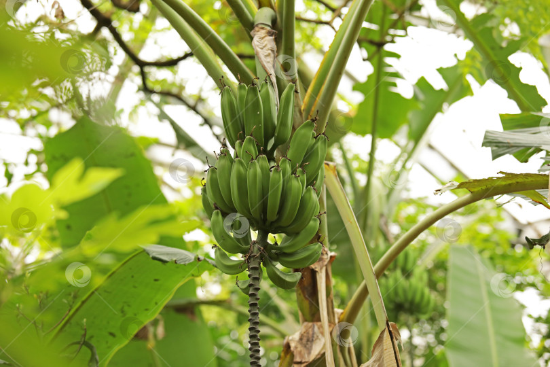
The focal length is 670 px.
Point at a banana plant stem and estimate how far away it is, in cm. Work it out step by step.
Pixel: (374, 139)
Edge pixels: (366, 235), (384, 7)
Apparent size = √((384 - 366)² + (235 - 7)²) = 229 px
Real size ≈ 81.1 cm
Depth = focal length · real size / apparent size = 670 · 81.1 / 229 = 237.3 cm
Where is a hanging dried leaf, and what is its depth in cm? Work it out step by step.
Pixel: (265, 50)
Edge pixels: (259, 24), (278, 103)
Apparent size = √((278 - 259)² + (103 - 24)²) = 81 px
Real size ≈ 18.1 cm
Depth = focal length · real size / apparent size = 670 · 18.1 / 81 = 149.7 cm
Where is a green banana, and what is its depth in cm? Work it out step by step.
Pixel: (268, 111)
Edge pixels: (266, 151), (267, 77)
Apparent size = √((267 - 266)² + (151 - 77)²) = 74 px
Real size ≈ 15.4 cm
Depth = focal length · real size / apparent size = 670 · 15.4 / 74 = 139.4 cm
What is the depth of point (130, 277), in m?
1.770
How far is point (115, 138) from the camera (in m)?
2.054
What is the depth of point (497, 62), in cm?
212.1
